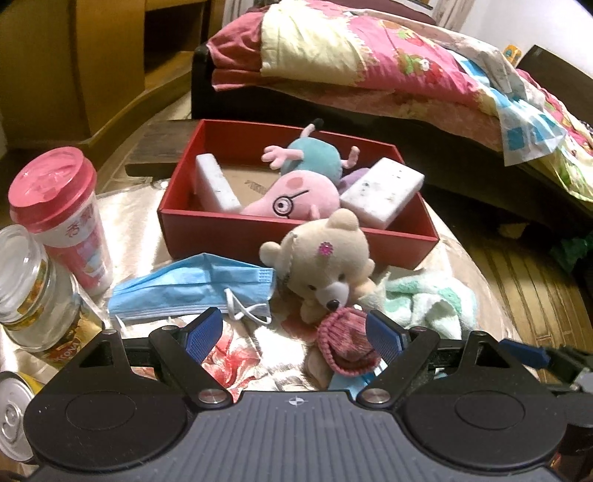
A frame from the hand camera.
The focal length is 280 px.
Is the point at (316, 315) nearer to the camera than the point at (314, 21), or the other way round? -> point at (316, 315)
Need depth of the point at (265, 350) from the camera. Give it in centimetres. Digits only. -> 23.6
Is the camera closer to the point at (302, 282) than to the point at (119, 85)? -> Yes.
